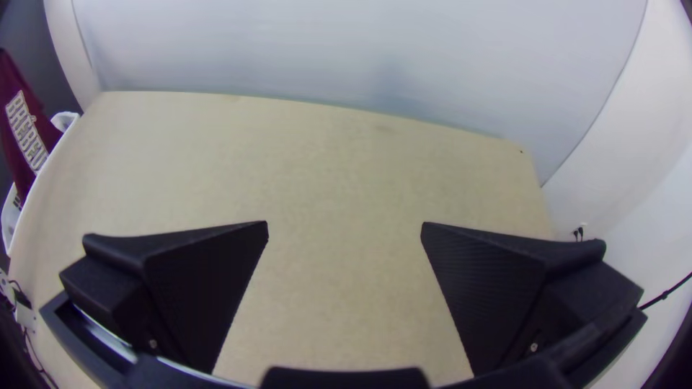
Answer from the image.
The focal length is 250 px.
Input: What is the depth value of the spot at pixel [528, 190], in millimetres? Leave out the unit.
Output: 348
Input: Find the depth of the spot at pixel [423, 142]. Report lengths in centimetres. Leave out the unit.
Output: 40.1
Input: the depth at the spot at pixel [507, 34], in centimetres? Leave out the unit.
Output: 36.7
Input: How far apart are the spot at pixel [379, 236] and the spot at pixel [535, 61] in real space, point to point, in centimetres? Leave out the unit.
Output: 49.2
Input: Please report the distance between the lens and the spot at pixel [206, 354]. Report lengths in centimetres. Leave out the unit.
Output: 5.0
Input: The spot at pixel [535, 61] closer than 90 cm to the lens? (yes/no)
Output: yes
